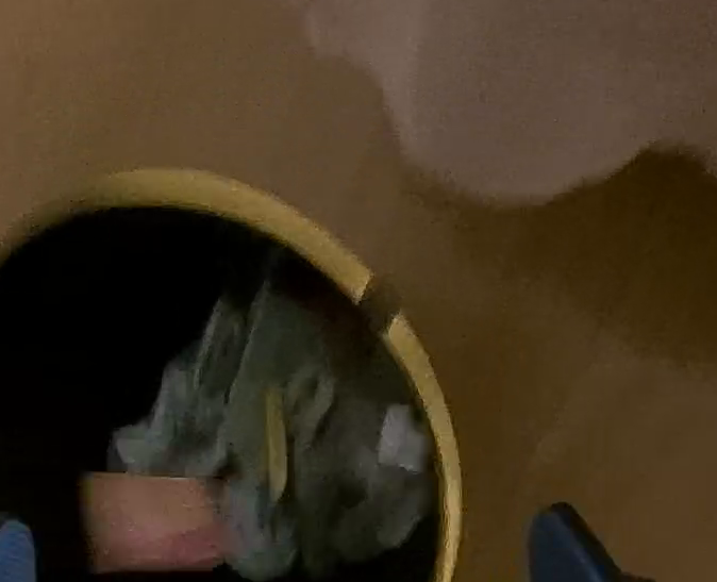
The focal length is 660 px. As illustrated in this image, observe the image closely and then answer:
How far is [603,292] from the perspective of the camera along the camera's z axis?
0.471m

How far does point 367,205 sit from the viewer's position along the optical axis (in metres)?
0.519

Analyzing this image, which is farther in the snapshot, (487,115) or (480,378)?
(480,378)

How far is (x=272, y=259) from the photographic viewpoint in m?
0.441

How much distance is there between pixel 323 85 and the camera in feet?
1.769

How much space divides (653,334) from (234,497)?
0.327m

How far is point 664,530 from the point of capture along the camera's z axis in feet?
1.445

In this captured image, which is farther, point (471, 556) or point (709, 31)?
point (471, 556)

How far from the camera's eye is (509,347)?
483 millimetres

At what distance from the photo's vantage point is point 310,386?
42.4cm

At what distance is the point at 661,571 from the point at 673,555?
0.052 feet

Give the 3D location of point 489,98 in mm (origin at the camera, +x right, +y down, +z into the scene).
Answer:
(45, -65, 210)

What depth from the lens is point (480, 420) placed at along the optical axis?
0.482m

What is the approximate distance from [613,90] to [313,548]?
1.088 ft

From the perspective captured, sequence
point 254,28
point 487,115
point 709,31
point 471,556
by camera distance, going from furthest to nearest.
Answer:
point 254,28, point 471,556, point 487,115, point 709,31

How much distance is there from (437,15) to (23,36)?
0.628m

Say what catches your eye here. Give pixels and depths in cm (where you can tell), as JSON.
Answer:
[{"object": "pink box", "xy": [153, 522]}, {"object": "white cap", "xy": [401, 439], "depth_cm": 38.0}]

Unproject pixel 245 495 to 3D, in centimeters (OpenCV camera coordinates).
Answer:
(-7.2, 13.2, 40.2)
